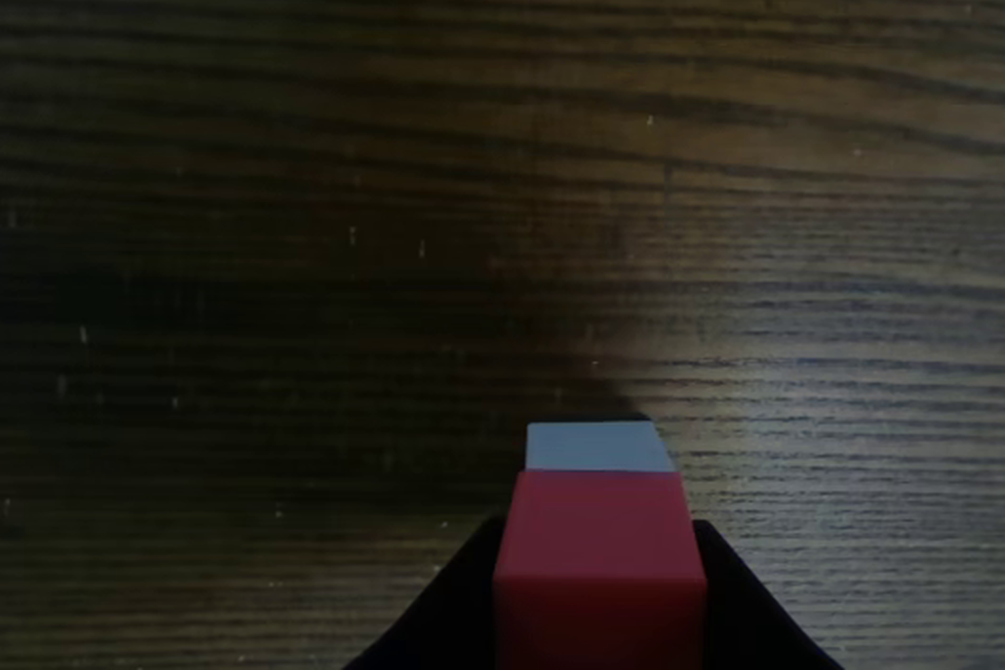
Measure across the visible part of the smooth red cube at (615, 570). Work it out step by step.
True size ≈ 2.6 cm
Edge pixels: (495, 570), (703, 570)
Apparent size = 703 − 495 = 208 px
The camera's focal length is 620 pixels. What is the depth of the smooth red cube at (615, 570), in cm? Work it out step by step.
Distance from the camera = focal length × true size / apparent size = 620 × 2.6 / 208 = 7.8 cm
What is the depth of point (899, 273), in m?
0.13
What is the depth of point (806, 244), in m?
0.12
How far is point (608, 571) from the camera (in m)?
0.08
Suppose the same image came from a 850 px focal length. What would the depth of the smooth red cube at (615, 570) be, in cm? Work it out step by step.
Distance from the camera = focal length × true size / apparent size = 850 × 2.6 / 208 = 10.6 cm
